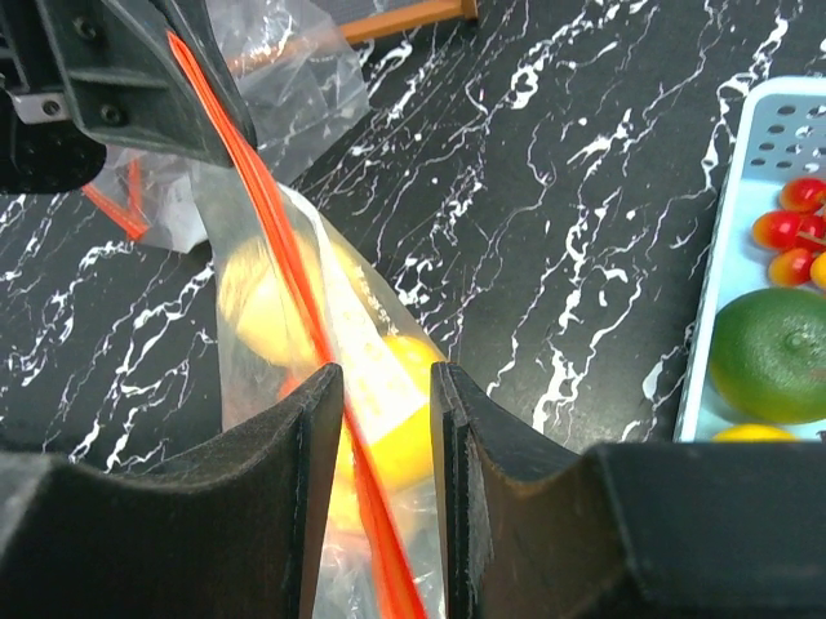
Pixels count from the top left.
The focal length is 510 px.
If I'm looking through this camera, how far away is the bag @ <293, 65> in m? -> 0.41
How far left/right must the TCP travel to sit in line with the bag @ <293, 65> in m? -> 0.08 left
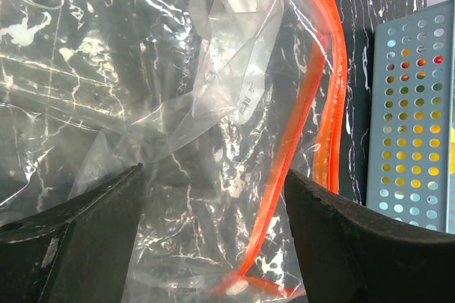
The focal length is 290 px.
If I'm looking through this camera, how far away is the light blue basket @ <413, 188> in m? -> 0.31
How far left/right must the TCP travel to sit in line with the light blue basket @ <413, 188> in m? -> 0.21 right
